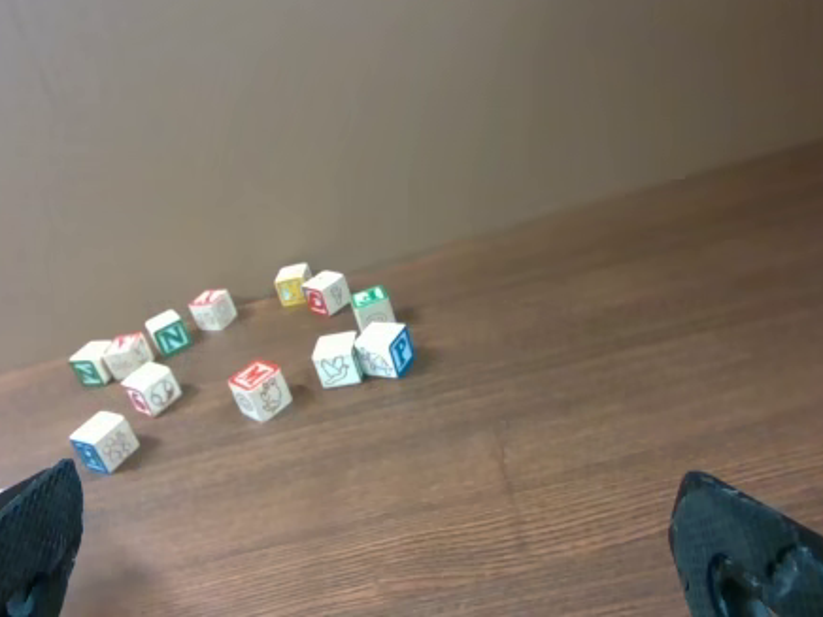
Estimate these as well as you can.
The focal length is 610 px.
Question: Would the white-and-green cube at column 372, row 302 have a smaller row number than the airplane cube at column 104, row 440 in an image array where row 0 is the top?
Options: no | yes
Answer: yes

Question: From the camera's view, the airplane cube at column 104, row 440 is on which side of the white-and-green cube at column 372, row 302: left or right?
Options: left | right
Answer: left

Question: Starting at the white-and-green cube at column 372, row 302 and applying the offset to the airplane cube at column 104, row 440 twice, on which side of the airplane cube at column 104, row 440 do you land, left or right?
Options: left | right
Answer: left

